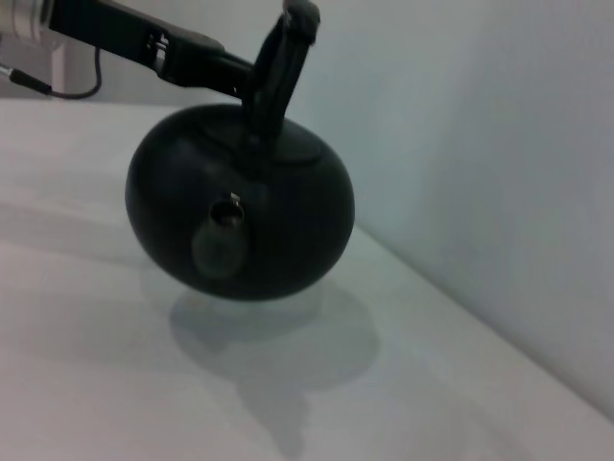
Prompt: How far back from the lens is point (x=171, y=447)?
Response: 0.291 metres

Prompt: What is the depth value of point (x=309, y=165)?
Response: 0.315 metres

Prompt: What's the depth to point (x=429, y=270)?
Response: 0.494 metres

Prompt: How far is it from point (x=429, y=270) over to point (x=309, y=165)?
Response: 0.217 metres

Prompt: What's the camera depth reading for point (x=395, y=361)?
Response: 0.387 metres

Prompt: How much is the distance from point (x=171, y=447) to point (x=395, y=361)?
Response: 0.159 metres

